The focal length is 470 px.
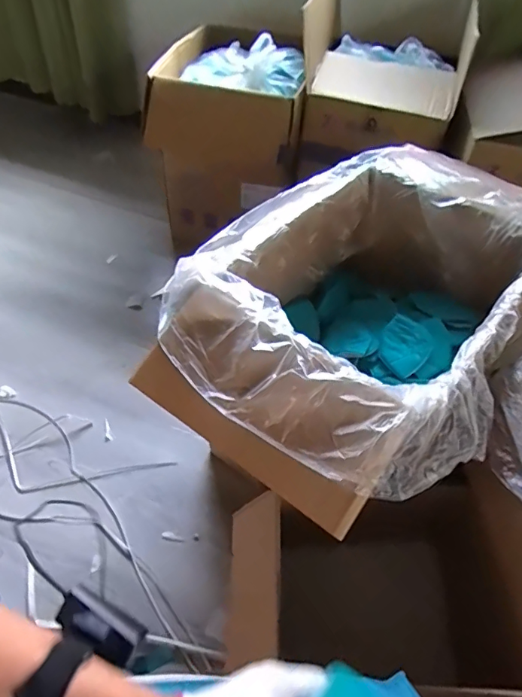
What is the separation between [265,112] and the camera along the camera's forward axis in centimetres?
138.1

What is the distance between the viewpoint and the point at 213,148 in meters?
1.471

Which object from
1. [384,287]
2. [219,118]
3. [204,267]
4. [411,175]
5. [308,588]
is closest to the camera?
[204,267]

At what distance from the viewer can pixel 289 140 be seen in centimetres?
145.7

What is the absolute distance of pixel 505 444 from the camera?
0.721 m

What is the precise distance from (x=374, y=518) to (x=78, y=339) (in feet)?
3.391

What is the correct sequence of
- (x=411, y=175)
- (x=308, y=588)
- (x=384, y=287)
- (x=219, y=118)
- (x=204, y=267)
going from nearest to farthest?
1. (x=204, y=267)
2. (x=308, y=588)
3. (x=411, y=175)
4. (x=384, y=287)
5. (x=219, y=118)

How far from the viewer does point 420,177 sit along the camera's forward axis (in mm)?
1052

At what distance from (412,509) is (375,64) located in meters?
1.334

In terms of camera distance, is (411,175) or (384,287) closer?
(411,175)

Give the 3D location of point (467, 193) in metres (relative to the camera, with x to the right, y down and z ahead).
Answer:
(0.448, -0.337, 1.023)

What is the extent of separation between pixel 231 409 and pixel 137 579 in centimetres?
55.8

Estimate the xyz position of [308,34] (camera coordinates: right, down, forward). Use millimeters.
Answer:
(135, -905, 1357)

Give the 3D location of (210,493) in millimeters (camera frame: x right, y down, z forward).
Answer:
(-120, 346, 1126)

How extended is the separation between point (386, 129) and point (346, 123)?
0.122 m

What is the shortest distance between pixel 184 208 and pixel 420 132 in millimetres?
800

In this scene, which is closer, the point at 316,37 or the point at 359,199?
the point at 359,199

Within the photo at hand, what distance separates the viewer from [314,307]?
1.146 metres

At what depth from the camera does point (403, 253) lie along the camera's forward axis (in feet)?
3.673

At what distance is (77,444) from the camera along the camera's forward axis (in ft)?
3.893

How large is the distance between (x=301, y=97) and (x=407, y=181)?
54.7cm

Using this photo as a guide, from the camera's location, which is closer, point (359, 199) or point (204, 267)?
point (204, 267)

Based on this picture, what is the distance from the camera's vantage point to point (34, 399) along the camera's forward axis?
140.7 centimetres
